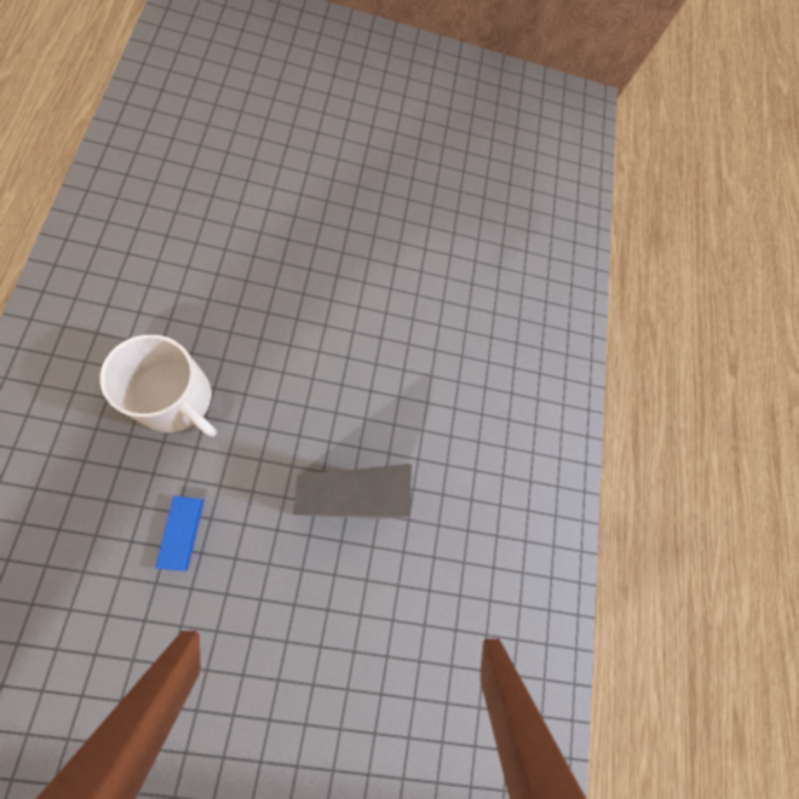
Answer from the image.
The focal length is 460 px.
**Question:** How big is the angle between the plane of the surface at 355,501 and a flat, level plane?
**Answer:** 57 deg

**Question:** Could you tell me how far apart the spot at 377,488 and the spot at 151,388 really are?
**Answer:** 29cm

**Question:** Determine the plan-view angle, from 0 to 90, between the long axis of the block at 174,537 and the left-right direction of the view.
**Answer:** 83 deg

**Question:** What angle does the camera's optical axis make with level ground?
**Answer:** 72 deg

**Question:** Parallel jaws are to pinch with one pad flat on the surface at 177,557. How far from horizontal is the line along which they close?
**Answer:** 89 deg

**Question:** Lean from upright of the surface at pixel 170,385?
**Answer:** 90 deg

